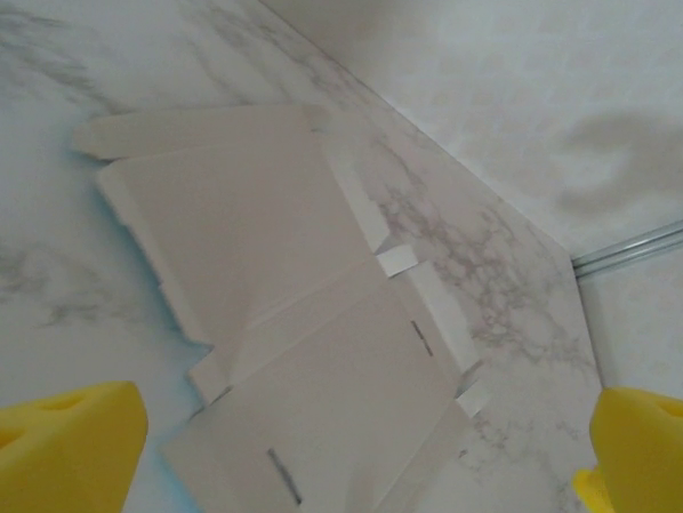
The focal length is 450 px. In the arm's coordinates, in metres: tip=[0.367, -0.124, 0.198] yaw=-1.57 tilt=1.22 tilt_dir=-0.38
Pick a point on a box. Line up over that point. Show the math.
Box: pixel (308, 328)
Going straight down, the gripper lands at: (89, 472)
Error right in the picture ≈ 0.120 m
Error up in the picture ≈ 0.112 m
Picture right, in the arm's axes = (cos(yaw), sin(yaw)) = (cos(-1.57), sin(-1.57)) = (0.001, -1.000)
Picture up, in the arm's axes = (-sin(yaw), cos(yaw)) = (1.000, 0.001)
Move = error right * picture right + error up * picture up = 0.120 * (0.001, -1.000) + 0.112 * (1.000, 0.001) = (0.112, -0.120) m
New position = tip + move = (0.367, -0.124) + (0.112, -0.120) = (0.479, -0.244) m
Length of the move = sqrt(0.112^2 + (-0.120)^2) = 0.164 m
Lined up before the move (within 0.02 m)? 0.164 >= 0.02, so no
